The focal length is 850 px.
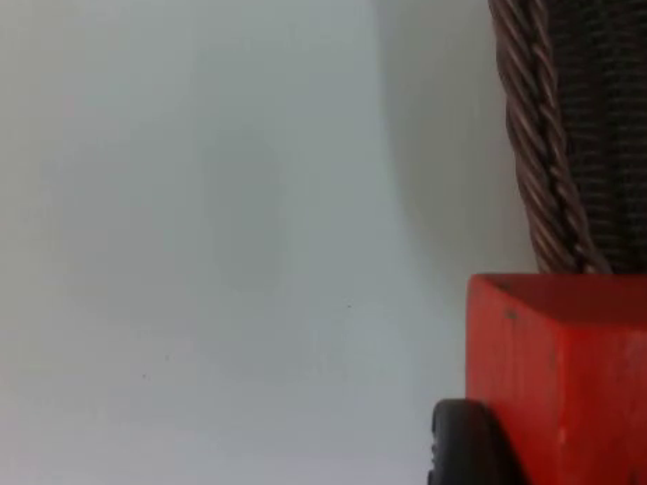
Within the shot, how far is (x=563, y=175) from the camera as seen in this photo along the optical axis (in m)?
0.248

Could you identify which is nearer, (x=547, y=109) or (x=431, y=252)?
(x=547, y=109)

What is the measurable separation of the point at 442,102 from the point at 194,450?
0.157m

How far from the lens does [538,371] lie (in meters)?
0.094

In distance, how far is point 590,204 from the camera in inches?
12.22

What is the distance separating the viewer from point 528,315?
10.0 centimetres

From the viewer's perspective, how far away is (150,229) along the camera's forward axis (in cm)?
30.1

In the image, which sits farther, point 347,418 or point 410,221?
point 410,221

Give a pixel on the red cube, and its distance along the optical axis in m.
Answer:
[639, 403], 0.085 m

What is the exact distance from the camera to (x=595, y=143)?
0.316m

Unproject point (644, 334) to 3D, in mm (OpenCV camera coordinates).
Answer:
(32, 9, 85)

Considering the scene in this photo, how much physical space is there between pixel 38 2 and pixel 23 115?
0.045m

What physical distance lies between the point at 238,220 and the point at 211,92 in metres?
0.050

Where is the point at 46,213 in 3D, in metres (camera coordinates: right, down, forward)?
(-0.095, -0.010, 0.297)

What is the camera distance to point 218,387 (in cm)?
29.1

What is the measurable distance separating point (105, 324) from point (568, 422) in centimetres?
22.7

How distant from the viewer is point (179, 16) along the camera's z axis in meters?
0.322

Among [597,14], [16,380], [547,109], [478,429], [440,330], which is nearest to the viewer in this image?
[478,429]
